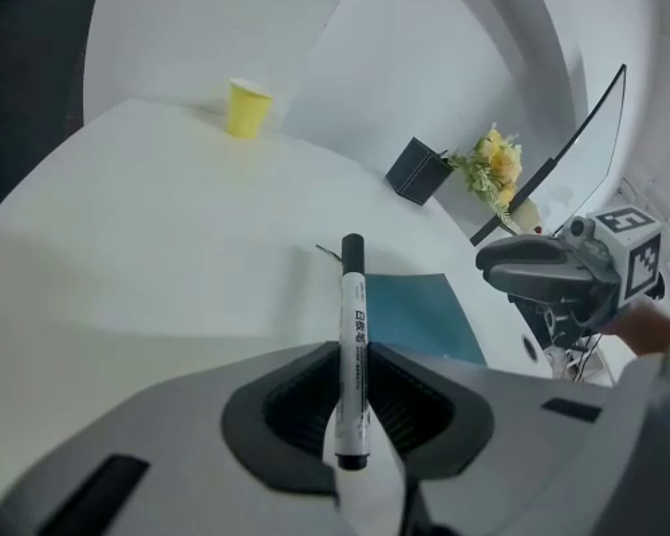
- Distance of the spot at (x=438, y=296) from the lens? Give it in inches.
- About 8.7in
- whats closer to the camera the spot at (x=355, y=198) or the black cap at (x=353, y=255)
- The black cap at (x=353, y=255)
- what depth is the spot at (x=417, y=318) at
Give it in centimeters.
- About 18.6cm
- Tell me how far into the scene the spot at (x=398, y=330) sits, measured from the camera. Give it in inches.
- About 6.6in
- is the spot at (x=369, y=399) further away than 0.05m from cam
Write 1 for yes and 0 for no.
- 1
